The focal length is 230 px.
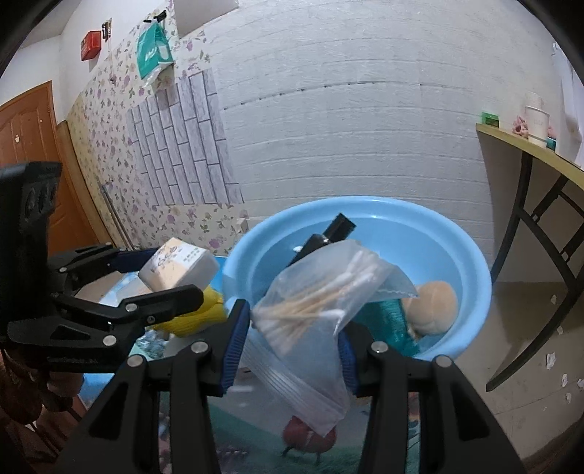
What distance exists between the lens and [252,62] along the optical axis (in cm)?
55.9

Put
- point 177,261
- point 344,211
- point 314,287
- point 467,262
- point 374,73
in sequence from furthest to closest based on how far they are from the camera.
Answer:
1. point 374,73
2. point 344,211
3. point 467,262
4. point 177,261
5. point 314,287

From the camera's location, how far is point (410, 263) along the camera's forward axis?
257mm

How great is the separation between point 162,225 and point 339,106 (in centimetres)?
116.5

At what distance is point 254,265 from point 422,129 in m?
0.657

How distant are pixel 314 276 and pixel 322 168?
0.693 metres

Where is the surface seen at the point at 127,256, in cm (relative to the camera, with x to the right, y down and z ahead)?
(-13.4, 0.8, 15.1)

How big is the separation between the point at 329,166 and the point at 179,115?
66.9 centimetres

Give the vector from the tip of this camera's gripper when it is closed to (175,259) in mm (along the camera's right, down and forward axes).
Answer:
(-82, -27, 14)

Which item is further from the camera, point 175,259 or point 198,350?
point 175,259

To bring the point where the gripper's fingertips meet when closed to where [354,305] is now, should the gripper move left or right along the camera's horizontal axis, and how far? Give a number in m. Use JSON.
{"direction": "right", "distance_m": 0.025}

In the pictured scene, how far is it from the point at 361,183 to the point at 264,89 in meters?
0.466

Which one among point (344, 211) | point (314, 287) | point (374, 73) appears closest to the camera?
point (314, 287)

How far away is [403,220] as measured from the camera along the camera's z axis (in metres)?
0.264

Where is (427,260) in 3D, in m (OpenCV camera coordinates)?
(0.165, 0.018, 0.232)

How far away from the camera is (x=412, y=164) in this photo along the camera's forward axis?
2.004 ft

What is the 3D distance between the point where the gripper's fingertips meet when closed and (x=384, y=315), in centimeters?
7.7

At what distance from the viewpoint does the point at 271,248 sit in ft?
0.880

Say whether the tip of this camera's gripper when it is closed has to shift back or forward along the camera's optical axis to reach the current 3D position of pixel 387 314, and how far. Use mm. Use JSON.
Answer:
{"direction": "forward", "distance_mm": 26}

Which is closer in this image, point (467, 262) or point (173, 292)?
point (173, 292)

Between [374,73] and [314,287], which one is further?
[374,73]

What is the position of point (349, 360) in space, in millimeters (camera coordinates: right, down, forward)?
(22, 42, 73)

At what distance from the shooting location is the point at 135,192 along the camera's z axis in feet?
3.697

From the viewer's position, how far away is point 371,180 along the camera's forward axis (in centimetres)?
69.5

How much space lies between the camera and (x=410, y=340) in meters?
0.138

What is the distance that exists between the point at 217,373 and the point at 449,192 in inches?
32.19

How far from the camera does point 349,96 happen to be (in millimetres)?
556
